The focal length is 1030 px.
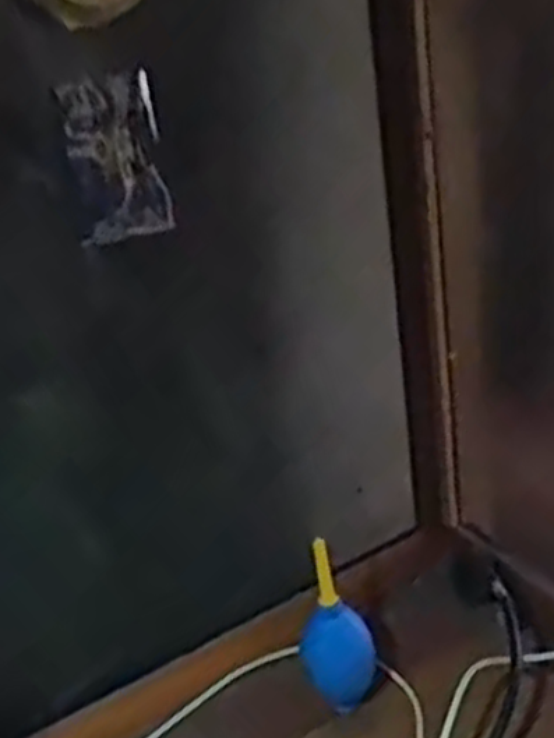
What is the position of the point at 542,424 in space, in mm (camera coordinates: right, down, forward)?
(267, 56, 1014)

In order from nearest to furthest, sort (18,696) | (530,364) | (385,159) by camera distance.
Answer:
(385,159) < (18,696) < (530,364)

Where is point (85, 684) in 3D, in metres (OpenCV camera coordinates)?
(-0.139, 0.230, 0.750)

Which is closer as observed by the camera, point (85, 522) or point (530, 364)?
point (85, 522)

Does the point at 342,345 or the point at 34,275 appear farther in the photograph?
the point at 34,275

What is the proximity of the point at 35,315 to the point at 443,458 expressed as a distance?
0.458 metres

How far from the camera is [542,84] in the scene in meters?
0.889

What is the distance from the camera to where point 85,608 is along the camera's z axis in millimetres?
766

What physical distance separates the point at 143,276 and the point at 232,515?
213 mm

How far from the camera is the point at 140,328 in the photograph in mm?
873

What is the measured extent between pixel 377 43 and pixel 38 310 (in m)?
0.505

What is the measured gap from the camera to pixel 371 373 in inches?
29.55

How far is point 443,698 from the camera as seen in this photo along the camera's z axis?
2.129ft

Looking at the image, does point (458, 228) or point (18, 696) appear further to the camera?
point (458, 228)

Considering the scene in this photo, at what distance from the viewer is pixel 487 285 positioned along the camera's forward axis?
886 mm

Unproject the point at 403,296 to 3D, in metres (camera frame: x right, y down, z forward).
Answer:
(0.088, -0.050, 0.710)

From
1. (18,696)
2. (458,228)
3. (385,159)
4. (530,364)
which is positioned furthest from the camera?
(530,364)

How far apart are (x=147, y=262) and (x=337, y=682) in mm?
364

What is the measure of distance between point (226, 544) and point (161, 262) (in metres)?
0.230

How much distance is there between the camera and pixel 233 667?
69.7 centimetres

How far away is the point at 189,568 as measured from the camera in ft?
2.524

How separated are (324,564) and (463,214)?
339 mm

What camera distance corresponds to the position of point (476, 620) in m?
0.726
